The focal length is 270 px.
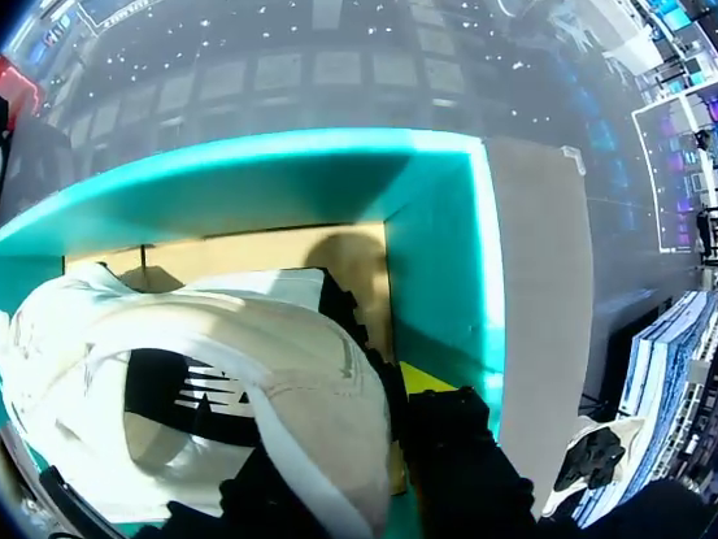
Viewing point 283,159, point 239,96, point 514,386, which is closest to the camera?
point 283,159

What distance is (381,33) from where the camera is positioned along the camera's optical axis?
22.1 cm

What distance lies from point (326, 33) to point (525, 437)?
0.525 meters

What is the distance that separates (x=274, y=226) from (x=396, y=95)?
170mm

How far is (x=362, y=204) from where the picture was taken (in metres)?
0.152

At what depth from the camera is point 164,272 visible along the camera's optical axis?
0.191 metres

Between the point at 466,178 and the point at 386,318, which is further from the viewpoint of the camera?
the point at 386,318

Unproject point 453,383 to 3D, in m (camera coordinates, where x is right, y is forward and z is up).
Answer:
(0.043, 0.113, -0.053)

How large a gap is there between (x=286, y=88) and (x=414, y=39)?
0.521ft

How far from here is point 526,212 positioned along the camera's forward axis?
0.241 metres

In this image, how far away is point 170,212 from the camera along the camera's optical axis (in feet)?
0.372

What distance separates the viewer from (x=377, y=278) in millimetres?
215

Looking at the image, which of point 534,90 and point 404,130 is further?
point 534,90

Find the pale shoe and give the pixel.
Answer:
(214, 357)

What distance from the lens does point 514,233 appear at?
0.784 ft

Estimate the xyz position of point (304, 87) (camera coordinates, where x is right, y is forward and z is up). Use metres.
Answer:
(-0.054, 0.214, 0.169)

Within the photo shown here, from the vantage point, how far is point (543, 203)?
0.244 m

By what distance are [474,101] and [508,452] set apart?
412mm
